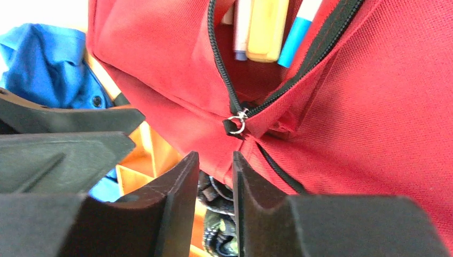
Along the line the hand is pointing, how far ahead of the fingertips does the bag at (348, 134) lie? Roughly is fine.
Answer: Approximately 1 cm
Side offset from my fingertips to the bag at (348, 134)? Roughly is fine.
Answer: Right: 9 cm
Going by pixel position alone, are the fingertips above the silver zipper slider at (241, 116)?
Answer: No
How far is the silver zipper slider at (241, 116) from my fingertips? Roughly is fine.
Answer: Approximately 3 cm
